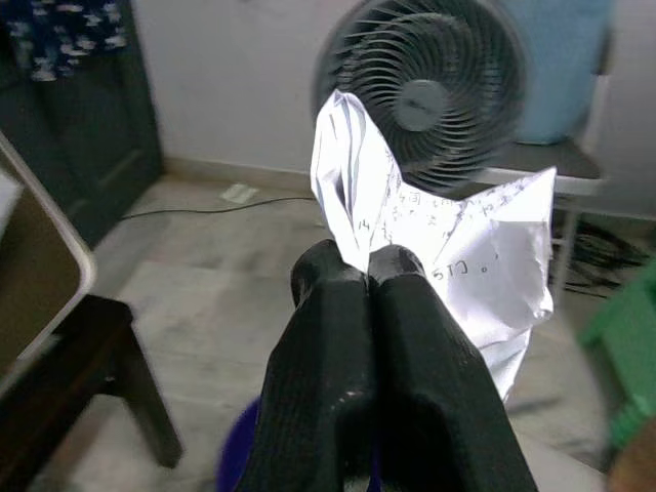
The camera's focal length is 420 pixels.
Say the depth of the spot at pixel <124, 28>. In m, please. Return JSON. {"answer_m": 1.186}
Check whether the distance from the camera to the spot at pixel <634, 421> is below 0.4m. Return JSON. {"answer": false}
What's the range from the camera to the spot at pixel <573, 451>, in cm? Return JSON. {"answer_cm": 82.6}
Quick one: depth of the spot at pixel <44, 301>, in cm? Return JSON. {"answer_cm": 41.3}
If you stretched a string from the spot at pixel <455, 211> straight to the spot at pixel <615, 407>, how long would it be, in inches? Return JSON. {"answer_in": 40.1}
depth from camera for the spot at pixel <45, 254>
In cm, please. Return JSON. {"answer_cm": 40.7}
